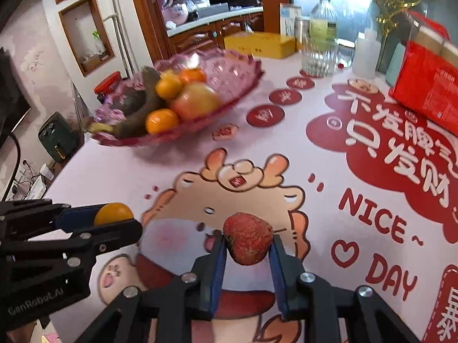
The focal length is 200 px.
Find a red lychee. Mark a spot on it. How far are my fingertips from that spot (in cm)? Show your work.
Where the fingertips would meet: pixel (248, 243), depth ≈ 12.9 cm
Red lychee: pixel (247, 242), depth ≈ 10.5 cm
Ahead = object depth - fingertip depth = 10.5 - 12.9 = -2.4 cm
Right of the fingertips ≈ -0.1 cm
Down from the fingertips ≈ -0.8 cm
Straight-line distance = √(ahead² + right² + down²) = √((-2.4)² + (-0.1)² + (-0.8)²) = 2.5 cm
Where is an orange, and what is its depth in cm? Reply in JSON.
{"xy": [113, 213], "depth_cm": 11.8}
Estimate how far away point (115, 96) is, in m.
0.270
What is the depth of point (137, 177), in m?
0.238
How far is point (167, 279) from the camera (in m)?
0.166
